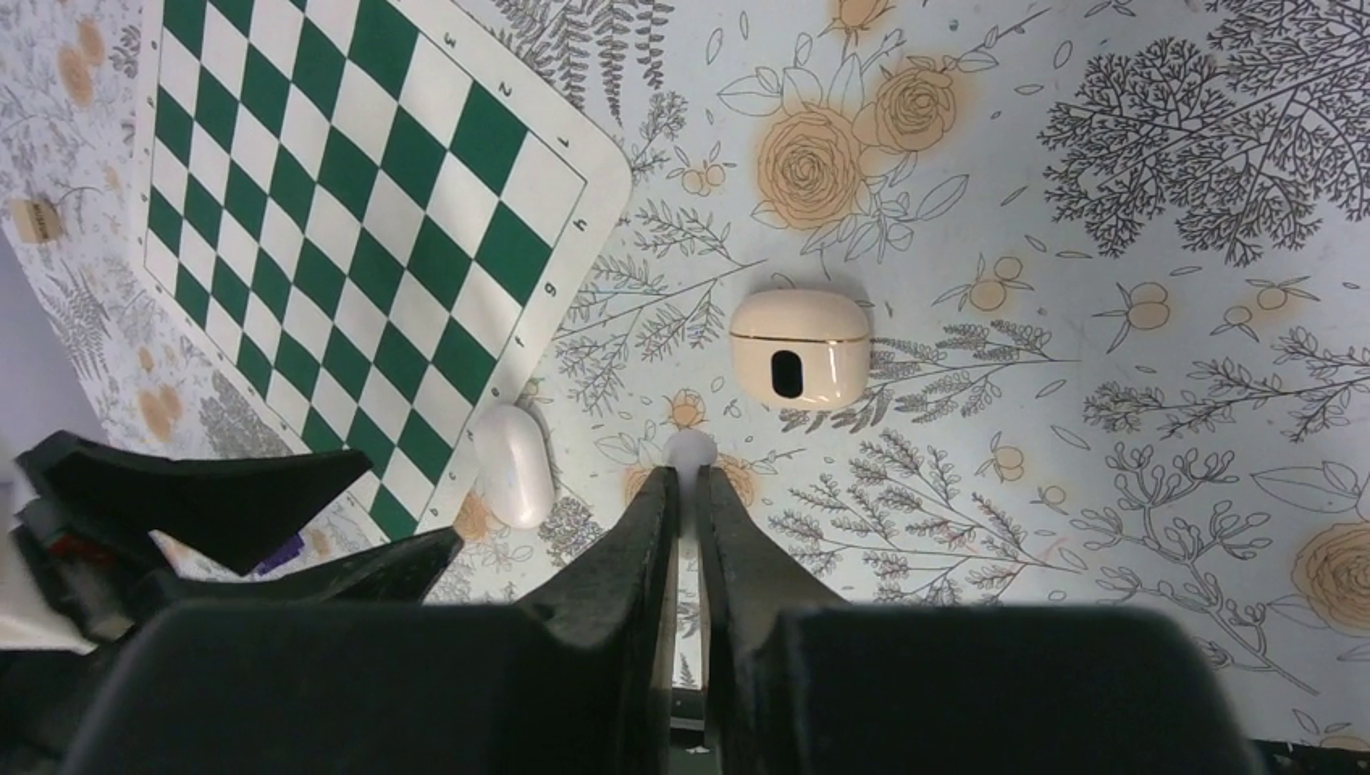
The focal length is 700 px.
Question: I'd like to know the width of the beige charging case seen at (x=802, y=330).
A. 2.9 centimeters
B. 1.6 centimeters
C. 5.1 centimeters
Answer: C

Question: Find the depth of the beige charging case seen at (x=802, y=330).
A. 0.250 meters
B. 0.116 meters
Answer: A

